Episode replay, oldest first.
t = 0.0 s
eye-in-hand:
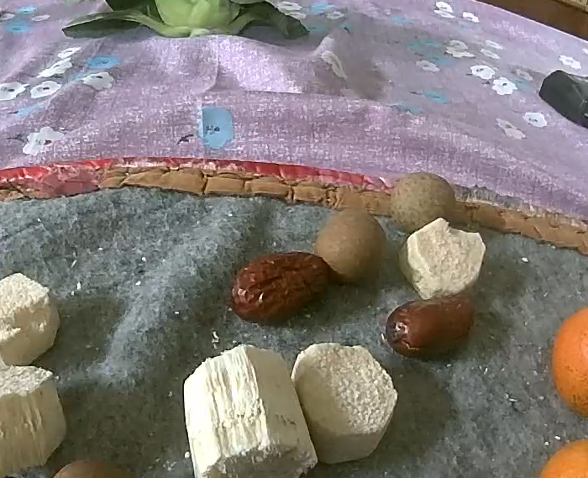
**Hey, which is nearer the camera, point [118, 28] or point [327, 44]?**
Point [327, 44].

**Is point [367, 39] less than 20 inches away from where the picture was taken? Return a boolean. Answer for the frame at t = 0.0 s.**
True

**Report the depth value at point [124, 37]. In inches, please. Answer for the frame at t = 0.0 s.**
13.4 inches.

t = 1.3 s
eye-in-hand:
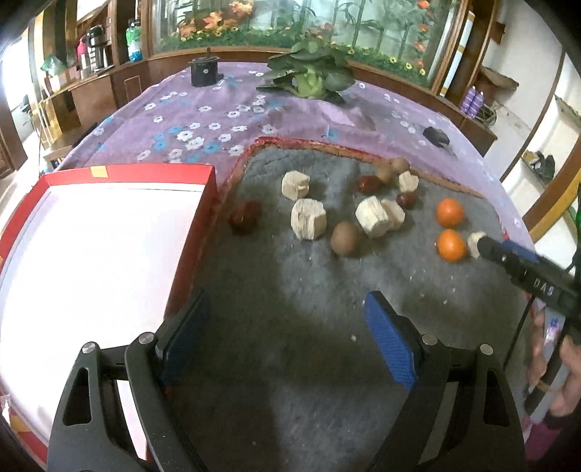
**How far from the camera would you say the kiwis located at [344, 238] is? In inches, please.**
6.1 inches.

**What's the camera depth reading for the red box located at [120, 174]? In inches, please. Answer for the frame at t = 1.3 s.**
6.5 inches.

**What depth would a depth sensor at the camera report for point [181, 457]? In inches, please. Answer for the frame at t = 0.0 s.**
4.4 inches.

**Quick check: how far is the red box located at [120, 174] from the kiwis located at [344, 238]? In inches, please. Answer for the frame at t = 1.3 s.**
8.3 inches.

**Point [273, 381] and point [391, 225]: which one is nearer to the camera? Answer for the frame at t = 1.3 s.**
Point [273, 381].

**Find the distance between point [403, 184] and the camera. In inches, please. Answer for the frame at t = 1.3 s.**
8.5 inches.

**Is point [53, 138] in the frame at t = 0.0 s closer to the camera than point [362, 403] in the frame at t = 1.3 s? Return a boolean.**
False

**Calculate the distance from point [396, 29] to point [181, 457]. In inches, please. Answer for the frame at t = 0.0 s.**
15.8 inches.

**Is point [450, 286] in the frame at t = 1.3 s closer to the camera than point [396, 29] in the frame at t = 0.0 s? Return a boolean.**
True

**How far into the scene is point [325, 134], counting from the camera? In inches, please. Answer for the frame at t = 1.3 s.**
10.7 inches.

